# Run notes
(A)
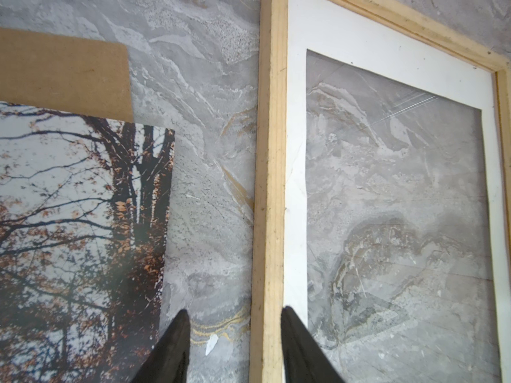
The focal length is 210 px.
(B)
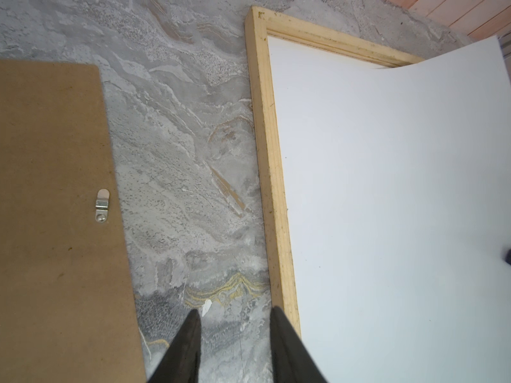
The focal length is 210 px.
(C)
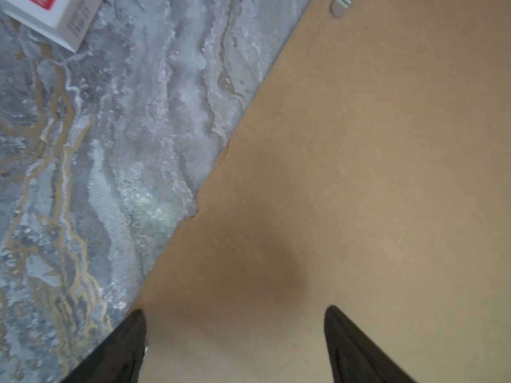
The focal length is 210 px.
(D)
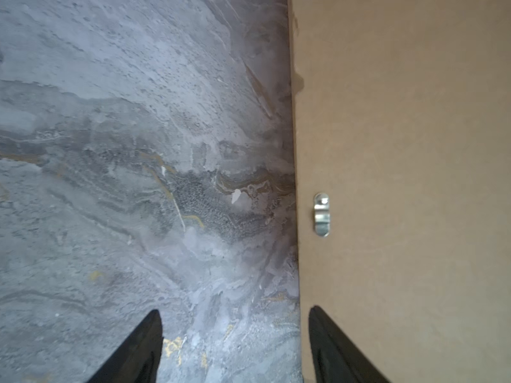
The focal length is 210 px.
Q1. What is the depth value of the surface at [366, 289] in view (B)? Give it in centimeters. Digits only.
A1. 25.4

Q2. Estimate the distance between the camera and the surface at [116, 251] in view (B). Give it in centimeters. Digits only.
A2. 14.8

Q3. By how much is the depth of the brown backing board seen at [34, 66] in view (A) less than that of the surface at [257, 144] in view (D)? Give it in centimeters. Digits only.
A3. 8.6

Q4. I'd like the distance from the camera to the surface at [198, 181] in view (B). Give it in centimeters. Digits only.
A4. 18.7

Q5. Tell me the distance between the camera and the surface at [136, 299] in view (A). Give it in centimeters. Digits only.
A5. 11.9

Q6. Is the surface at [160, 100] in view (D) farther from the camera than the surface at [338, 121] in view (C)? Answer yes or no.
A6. yes

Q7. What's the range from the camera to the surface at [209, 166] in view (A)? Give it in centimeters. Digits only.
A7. 15.1

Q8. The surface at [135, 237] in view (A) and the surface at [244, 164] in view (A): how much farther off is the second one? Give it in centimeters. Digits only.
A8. 4.1

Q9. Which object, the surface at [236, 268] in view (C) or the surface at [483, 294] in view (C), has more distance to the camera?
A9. surface at [483, 294] in view (C)

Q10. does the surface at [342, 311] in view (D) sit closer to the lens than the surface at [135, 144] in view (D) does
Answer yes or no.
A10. yes

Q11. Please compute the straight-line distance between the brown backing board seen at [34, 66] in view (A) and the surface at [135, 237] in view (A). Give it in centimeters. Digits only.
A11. 10.8

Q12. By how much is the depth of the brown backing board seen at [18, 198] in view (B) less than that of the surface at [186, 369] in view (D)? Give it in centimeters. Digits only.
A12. 2.7

